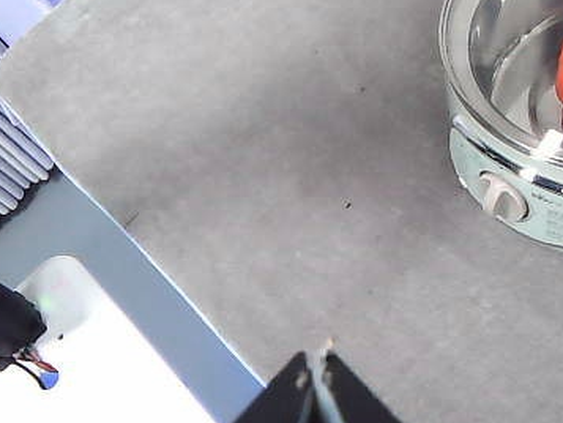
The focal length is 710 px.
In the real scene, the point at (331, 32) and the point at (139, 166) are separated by twenty-three centimetres, point to point.
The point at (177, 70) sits seventy-four centimetres from the camera.
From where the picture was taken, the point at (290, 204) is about sixty-one centimetres away.
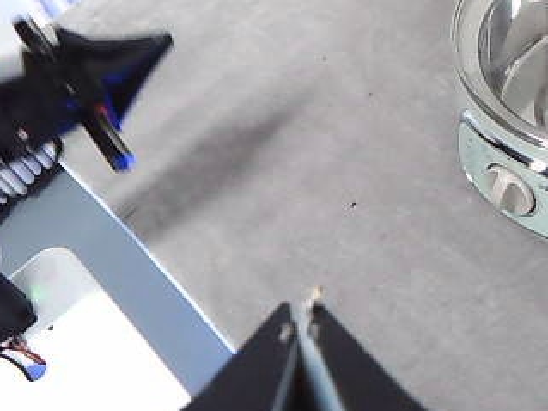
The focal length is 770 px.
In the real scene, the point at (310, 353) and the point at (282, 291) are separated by fifty-one centimetres, point to point.
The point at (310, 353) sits eleven centimetres from the camera.
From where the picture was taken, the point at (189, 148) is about seventy-three centimetres away.
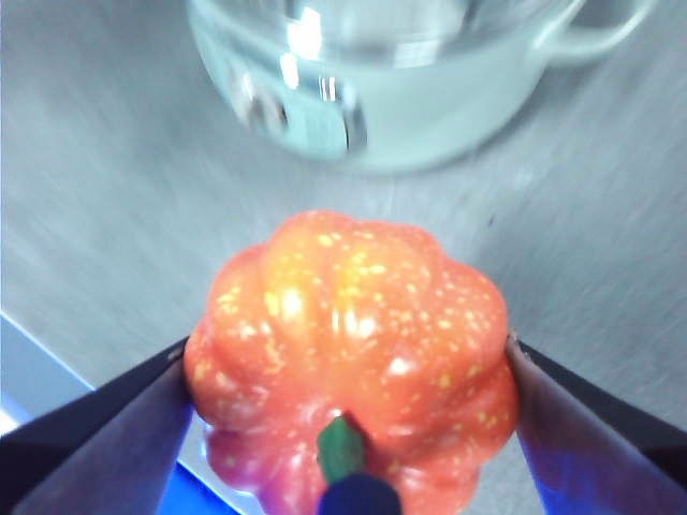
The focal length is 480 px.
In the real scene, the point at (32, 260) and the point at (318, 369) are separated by thirty-four centimetres, point to point.
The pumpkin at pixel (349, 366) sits ten centimetres from the camera.
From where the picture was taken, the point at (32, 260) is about thirty-five centimetres away.
